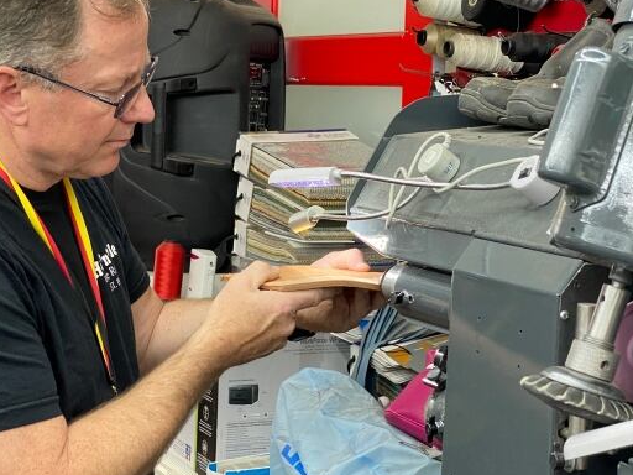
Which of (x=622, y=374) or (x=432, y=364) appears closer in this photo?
(x=622, y=374)

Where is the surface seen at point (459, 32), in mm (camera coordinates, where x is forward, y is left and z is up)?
(2399, -308, 442)

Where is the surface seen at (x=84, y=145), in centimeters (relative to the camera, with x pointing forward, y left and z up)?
(148, 31, 12)

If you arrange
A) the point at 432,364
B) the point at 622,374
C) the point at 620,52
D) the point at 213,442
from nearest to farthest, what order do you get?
the point at 620,52 < the point at 622,374 < the point at 432,364 < the point at 213,442

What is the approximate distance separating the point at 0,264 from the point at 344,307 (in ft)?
1.94

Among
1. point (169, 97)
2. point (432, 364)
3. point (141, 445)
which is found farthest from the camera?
point (169, 97)

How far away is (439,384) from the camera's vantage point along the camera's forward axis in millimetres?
1567

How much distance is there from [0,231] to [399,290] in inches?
20.5

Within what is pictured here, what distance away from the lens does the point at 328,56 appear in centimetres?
309

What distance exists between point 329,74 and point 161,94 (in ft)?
1.91

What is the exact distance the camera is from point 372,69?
290 centimetres

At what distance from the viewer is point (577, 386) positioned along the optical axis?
100cm

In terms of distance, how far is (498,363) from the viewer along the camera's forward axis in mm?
1212

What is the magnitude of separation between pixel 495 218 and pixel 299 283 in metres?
0.38

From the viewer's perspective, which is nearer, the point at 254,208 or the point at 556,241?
the point at 556,241

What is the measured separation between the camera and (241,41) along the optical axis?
273 centimetres

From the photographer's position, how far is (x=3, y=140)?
1477 mm

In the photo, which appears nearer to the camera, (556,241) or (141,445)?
(556,241)

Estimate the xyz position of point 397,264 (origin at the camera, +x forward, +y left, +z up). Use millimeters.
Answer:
(1515, -110, -36)

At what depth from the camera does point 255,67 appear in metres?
2.87

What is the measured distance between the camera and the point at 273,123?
289 centimetres

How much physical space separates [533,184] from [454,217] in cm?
19

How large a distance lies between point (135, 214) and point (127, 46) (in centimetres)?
135
